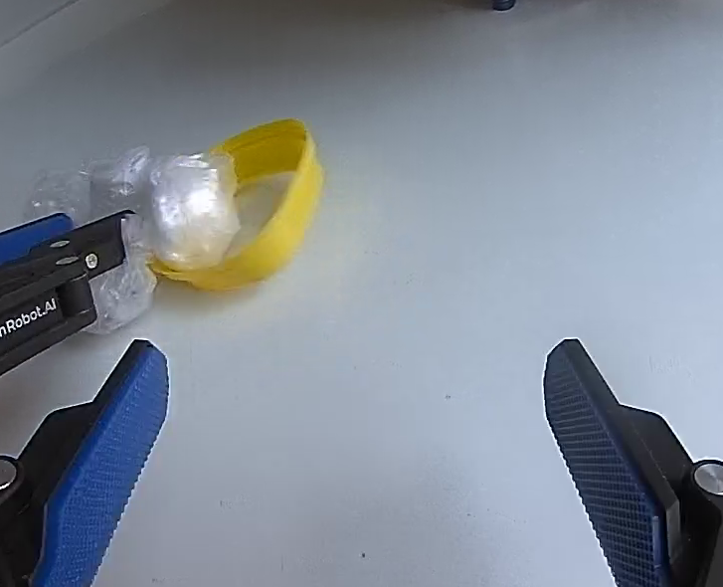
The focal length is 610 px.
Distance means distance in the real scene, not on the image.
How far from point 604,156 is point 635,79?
0.157 ft

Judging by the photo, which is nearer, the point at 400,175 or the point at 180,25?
the point at 400,175

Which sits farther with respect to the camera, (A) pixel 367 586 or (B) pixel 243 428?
(B) pixel 243 428

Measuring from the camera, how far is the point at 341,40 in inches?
12.24

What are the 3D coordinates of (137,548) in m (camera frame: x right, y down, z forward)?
(-0.070, 0.084, 0.175)

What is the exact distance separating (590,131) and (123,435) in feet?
0.633

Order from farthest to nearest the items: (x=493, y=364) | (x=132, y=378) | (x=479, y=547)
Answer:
(x=493, y=364) > (x=479, y=547) > (x=132, y=378)

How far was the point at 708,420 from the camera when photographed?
143 millimetres

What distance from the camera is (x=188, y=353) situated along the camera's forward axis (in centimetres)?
21.6

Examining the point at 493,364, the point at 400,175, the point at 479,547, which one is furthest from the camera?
the point at 400,175

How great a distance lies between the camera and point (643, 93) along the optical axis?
0.711 ft

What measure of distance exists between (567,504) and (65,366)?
19.6 cm

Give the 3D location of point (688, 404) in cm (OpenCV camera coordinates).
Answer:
(8.8, 3.3, 14.8)

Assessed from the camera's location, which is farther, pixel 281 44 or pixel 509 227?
pixel 281 44

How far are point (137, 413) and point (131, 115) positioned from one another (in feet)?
0.933

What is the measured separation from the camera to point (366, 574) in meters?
0.152

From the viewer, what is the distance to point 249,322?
8.49 inches

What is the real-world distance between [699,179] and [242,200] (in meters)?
0.182

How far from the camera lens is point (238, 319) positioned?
0.716 feet

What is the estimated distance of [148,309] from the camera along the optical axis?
234 millimetres

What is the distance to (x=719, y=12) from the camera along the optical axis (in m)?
0.229

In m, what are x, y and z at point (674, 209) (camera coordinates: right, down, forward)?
(0.104, -0.025, 0.183)

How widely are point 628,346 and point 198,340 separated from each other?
14.6 centimetres
